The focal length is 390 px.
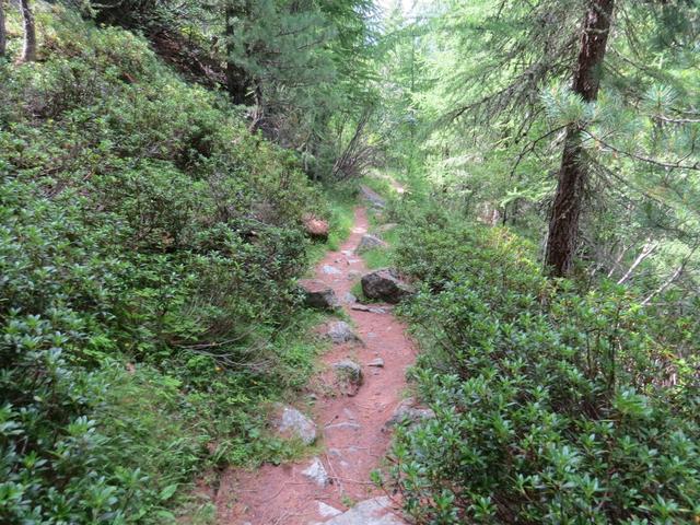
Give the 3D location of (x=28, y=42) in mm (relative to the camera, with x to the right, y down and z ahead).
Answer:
(-5550, -3810, 6824)

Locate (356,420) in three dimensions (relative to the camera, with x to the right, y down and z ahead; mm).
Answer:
(67, 1757, 4387)

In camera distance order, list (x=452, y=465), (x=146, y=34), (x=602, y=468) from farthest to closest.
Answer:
(x=146, y=34) > (x=452, y=465) > (x=602, y=468)

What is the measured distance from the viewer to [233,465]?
10.6ft

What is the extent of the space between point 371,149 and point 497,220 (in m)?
6.11

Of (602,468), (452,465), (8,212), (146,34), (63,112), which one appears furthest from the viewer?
(146,34)

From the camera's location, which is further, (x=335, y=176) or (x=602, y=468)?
(x=335, y=176)

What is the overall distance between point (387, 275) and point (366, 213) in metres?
7.77

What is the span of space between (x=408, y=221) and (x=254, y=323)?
779 centimetres

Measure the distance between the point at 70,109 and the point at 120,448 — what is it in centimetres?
576

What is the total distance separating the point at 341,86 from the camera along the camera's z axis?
12.2 m

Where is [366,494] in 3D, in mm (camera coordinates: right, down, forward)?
(143, 1954, 3318)

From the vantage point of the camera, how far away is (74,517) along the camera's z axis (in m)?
1.77

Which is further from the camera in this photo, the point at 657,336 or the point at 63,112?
the point at 63,112

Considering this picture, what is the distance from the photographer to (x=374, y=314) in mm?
7082

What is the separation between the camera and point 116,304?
10.9 feet

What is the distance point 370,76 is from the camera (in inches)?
549

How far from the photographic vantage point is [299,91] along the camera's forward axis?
9422 millimetres

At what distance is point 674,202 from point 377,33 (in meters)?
13.6

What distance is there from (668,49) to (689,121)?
339cm

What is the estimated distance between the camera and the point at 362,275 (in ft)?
28.3

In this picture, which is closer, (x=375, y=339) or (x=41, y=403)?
(x=41, y=403)

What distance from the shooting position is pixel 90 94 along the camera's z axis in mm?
6398
